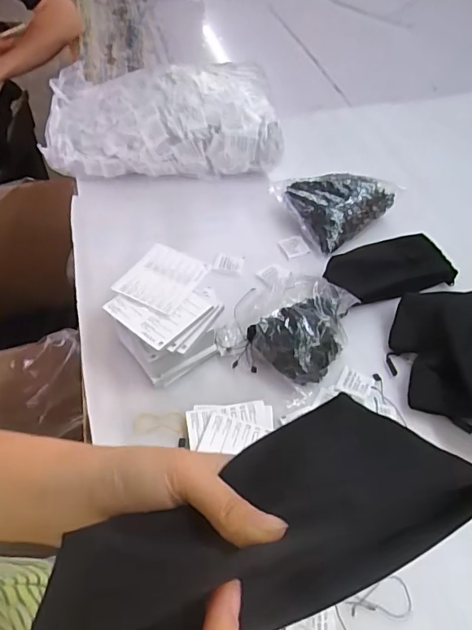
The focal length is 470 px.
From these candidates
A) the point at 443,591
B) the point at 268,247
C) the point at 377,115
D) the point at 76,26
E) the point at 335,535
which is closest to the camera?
the point at 335,535

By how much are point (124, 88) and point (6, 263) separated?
2.200 feet

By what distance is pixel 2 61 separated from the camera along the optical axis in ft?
4.042

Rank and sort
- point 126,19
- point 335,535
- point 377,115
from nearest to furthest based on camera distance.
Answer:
1. point 335,535
2. point 377,115
3. point 126,19

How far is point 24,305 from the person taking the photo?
136.6 cm

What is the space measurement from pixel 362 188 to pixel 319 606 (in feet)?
2.187

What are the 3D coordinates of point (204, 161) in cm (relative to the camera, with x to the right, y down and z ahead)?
(-5.5, -26.9, 82.7)

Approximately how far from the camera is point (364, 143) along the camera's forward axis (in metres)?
1.047

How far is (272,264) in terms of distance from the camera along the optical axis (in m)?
0.719

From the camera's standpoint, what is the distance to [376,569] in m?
0.176

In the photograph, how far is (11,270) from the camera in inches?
51.79

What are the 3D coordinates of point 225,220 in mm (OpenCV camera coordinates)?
(-16, -151, 760)

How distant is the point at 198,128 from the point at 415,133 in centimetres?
50.0

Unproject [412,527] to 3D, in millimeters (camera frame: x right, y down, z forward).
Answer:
(70, 84, 187)

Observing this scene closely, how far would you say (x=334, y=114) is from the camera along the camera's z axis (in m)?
0.999

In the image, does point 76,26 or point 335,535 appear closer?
point 335,535

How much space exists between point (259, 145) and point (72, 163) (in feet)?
1.090

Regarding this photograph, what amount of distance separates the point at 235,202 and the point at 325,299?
278mm

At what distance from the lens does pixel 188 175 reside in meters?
0.853

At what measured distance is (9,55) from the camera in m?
1.203

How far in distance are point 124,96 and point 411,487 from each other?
0.840m

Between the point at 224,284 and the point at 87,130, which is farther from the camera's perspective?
the point at 87,130

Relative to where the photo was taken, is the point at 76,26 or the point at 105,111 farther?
the point at 76,26
